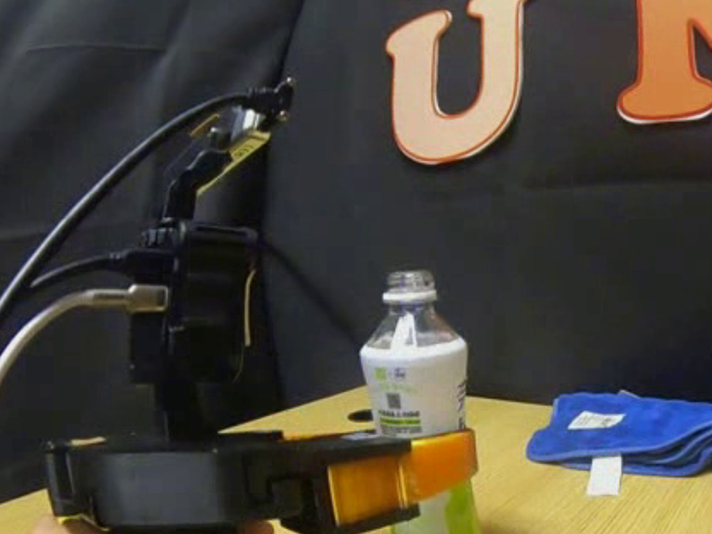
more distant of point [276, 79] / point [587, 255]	point [276, 79]
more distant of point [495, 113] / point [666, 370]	point [495, 113]
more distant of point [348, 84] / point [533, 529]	point [348, 84]
